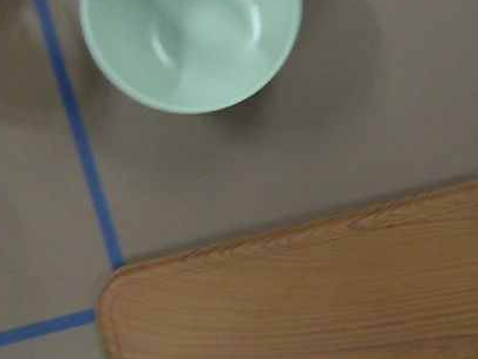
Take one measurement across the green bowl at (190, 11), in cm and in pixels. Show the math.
True size ≈ 13.6 cm
Opposite edges: (80, 5), (301, 5)
Size in the image = 301 − 80 = 221 px
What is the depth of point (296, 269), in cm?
36.1
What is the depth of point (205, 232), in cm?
38.1
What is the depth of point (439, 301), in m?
0.350
